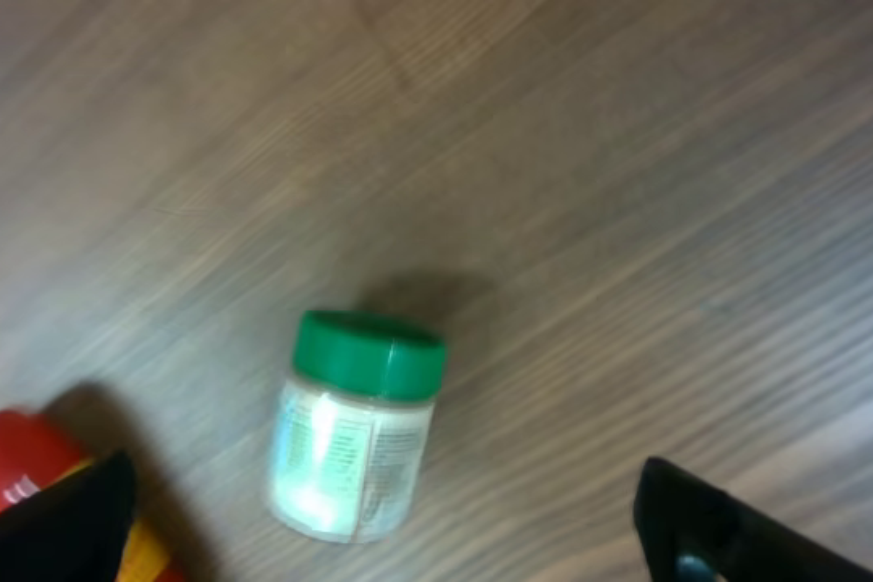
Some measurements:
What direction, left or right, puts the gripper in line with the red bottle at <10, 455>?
left
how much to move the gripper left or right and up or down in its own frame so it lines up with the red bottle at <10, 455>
19 centimeters left, 11 centimeters down
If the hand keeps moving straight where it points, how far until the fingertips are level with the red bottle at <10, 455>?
13 centimeters
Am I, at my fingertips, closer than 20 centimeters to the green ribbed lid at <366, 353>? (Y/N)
Y
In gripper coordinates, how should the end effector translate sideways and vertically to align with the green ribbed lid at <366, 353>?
1 centimeter left, 4 centimeters down
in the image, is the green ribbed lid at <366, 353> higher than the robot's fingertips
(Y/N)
Y
